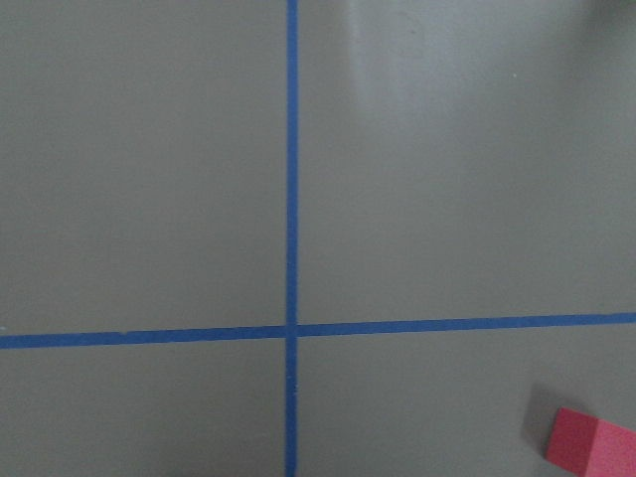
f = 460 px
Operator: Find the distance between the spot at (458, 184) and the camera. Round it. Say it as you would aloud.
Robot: Forty-two centimetres.
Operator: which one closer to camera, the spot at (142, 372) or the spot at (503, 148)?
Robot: The spot at (142, 372).
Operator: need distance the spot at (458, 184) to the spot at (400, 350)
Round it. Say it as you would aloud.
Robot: Sixteen centimetres.
